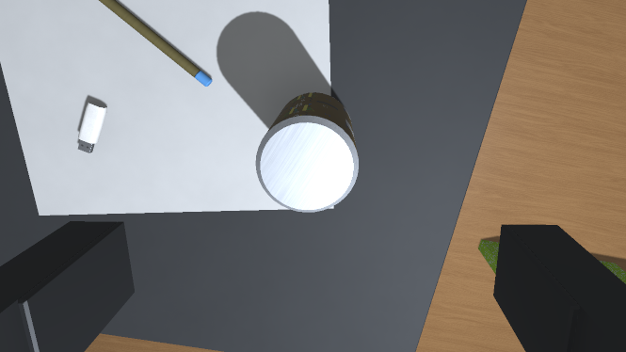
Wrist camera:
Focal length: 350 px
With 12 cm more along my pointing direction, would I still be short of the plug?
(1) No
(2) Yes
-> 2
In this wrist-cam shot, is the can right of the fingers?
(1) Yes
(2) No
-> 2
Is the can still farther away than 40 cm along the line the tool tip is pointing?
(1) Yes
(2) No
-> 2
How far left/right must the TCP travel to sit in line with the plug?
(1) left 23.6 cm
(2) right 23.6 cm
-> 1
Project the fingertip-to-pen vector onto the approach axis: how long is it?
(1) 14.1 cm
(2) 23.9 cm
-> 2
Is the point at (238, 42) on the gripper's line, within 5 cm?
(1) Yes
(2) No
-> 2
